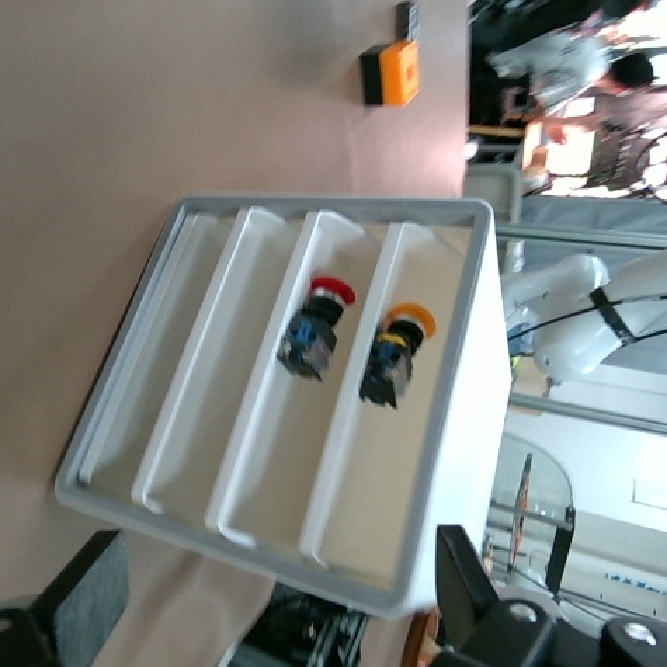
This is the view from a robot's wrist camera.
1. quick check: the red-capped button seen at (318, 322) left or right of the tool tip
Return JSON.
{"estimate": "right"}
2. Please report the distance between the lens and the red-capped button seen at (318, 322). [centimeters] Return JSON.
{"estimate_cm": 42.2}
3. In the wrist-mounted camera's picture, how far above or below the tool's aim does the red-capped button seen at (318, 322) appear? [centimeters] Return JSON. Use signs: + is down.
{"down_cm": -5.0}
